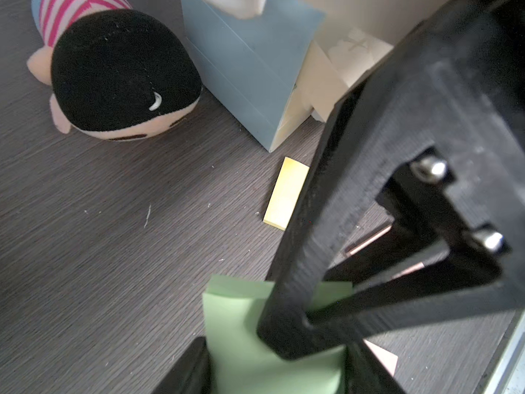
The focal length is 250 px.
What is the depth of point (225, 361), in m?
0.08
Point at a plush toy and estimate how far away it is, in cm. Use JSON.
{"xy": [115, 65], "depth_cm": 18.5}
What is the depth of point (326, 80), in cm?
17.1
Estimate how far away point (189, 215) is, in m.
0.26
